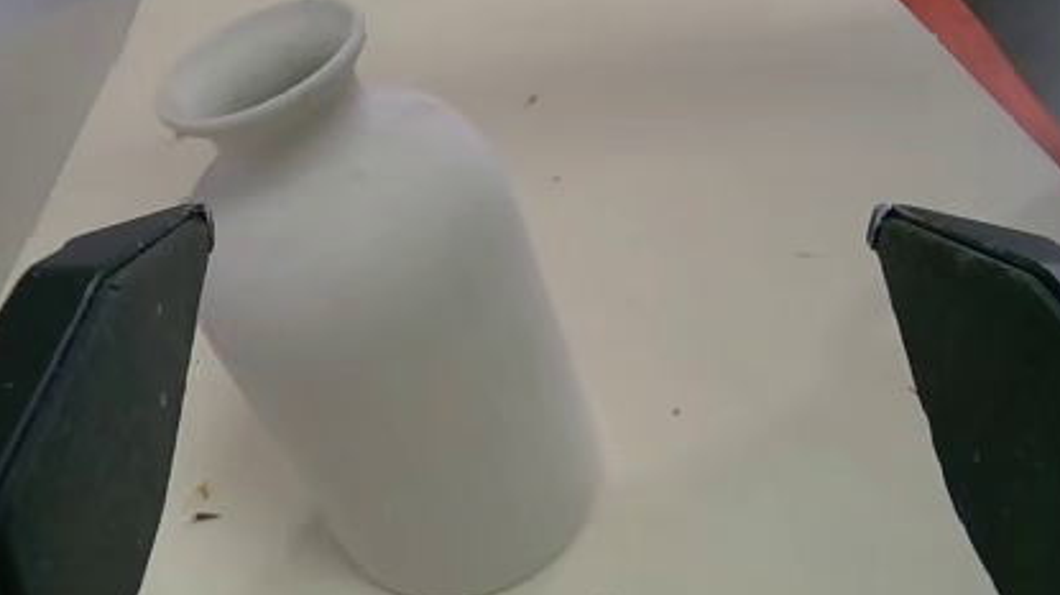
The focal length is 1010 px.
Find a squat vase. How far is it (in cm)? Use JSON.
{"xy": [389, 335], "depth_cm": 19.9}
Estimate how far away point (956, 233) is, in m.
0.09
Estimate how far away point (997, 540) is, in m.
0.08
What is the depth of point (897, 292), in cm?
10.1
